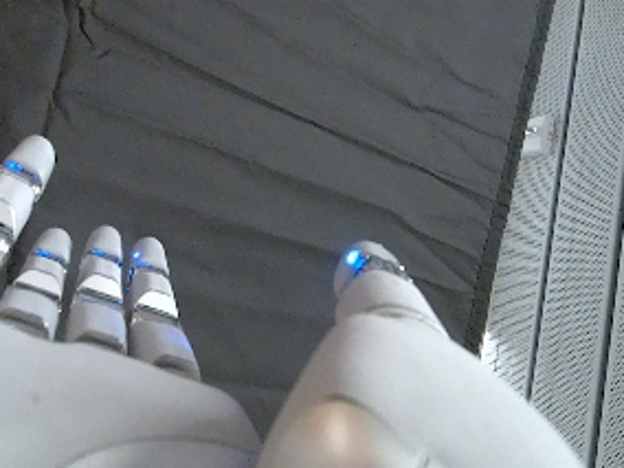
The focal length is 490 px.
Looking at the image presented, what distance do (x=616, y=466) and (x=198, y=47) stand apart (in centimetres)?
145.3

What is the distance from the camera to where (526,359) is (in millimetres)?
1748

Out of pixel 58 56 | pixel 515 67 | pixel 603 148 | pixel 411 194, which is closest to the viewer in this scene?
pixel 58 56

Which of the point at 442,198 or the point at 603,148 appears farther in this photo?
the point at 603,148

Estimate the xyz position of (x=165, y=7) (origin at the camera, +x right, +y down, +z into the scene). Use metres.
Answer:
(-0.198, -0.284, 0.626)

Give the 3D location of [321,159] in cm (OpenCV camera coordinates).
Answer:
(0.8, -10.6, 77.0)

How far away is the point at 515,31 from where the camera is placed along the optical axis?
0.976 metres

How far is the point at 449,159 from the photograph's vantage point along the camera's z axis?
2.970 ft

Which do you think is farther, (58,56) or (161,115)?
(161,115)

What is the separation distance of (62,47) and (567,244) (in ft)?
5.311

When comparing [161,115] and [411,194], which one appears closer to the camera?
[161,115]

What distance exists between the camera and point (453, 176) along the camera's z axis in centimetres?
91.1

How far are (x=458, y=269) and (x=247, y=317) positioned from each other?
40.2 centimetres

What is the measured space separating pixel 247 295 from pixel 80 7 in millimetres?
419

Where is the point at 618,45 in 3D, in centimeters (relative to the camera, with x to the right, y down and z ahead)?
(91.0, -54.7, 179.3)

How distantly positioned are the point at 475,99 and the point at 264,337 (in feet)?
1.763

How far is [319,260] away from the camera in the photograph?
76.8 centimetres

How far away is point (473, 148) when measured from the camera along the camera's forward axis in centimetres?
93.3

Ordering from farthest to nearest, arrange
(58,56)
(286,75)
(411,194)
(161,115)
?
1. (411,194)
2. (286,75)
3. (161,115)
4. (58,56)

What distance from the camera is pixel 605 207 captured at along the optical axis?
66.33 inches

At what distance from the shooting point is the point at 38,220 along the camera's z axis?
1.712 feet

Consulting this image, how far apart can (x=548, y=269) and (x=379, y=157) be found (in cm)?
114.8

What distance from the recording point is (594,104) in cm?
180.6
